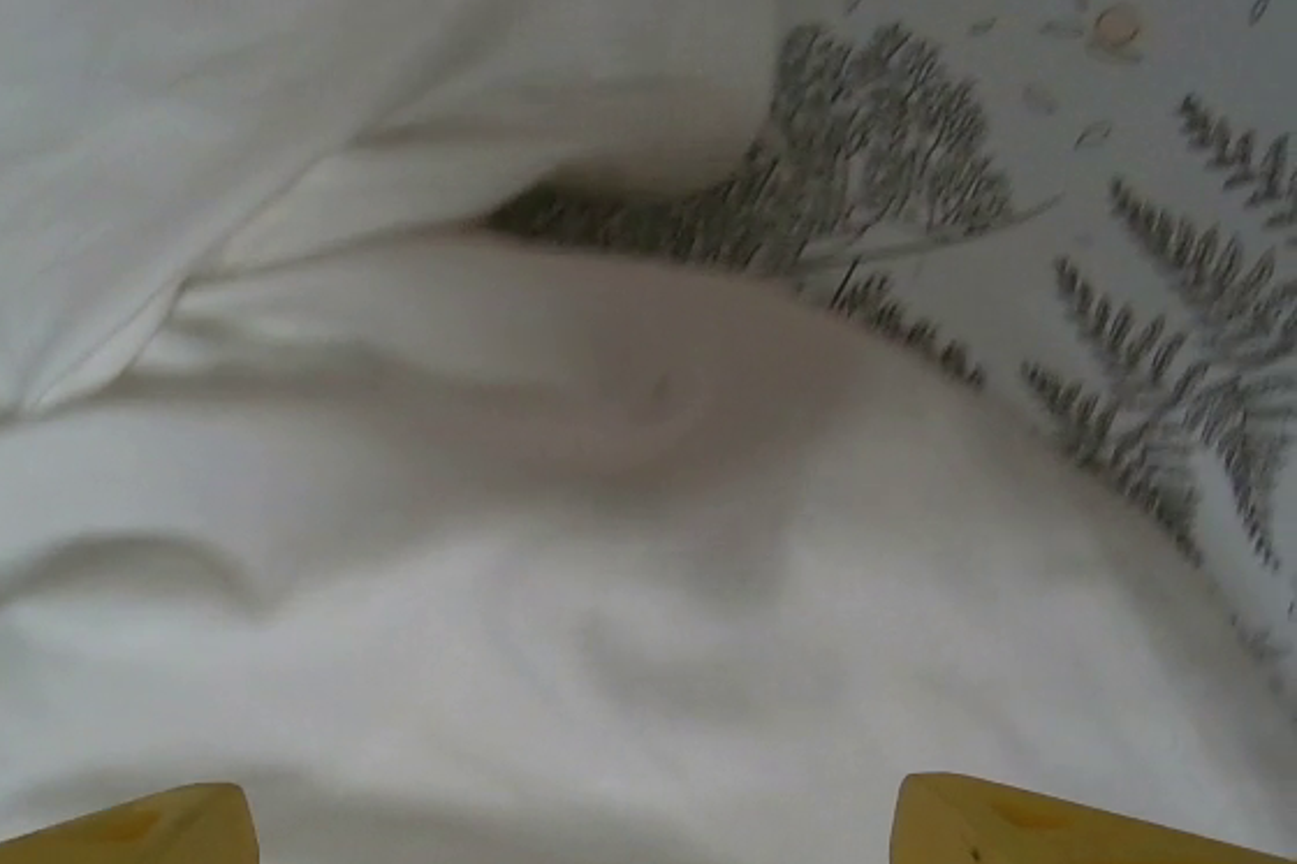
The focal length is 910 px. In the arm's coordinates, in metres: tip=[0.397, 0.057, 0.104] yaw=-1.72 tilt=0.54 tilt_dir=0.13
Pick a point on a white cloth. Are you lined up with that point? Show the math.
White cloth: pixel (573, 582)
Going straight down, the gripper lands at: (643, 689)
Gap right in the image ≈ -0.013 m
Gap up in the image ≈ 0.021 m
Image right, in the arm's axes = (cos(yaw), sin(yaw)) = (cos(-1.72), sin(-1.72)) = (-0.149, -0.989)
Image up, in the arm's axes = (-sin(yaw), cos(yaw)) = (0.989, -0.149)
Move = gap right × image right + gap up × image up = -0.013 × (-0.149, -0.989) + 0.021 × (0.989, -0.149) = (0.023, 0.010) m
New position = tip + move = (0.397, 0.057) + (0.023, 0.010) = (0.420, 0.067) m
Distance to move = √(0.023² + 0.010²) = 0.025 m
Lined up (within 0.02 m)? 0.025 ≥ 0.02, so no
